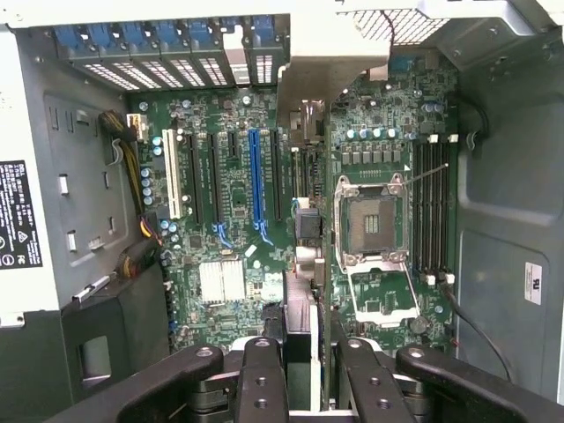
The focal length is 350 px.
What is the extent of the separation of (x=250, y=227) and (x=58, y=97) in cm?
19.5

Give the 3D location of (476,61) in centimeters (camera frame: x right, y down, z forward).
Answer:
(15.2, -12.1, 26.8)

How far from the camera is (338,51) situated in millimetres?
81

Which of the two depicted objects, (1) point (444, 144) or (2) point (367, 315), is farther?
(1) point (444, 144)

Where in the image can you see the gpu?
(306, 212)

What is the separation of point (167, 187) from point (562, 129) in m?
0.324

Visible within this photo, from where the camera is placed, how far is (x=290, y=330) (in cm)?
11.8

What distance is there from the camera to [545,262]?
250mm

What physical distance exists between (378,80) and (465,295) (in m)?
0.237

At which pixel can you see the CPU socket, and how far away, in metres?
(371, 216), 0.357 metres

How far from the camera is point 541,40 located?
216 mm

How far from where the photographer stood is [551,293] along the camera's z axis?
0.243 m

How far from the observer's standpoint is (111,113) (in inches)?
10.71

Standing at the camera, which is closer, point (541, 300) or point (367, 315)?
point (541, 300)

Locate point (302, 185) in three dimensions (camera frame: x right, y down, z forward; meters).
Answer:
(0.022, -0.030, 0.347)

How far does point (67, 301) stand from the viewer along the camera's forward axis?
0.222 meters

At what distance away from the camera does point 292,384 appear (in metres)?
0.113

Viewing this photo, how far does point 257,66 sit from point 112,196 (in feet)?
0.539

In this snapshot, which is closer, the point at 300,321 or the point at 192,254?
the point at 300,321
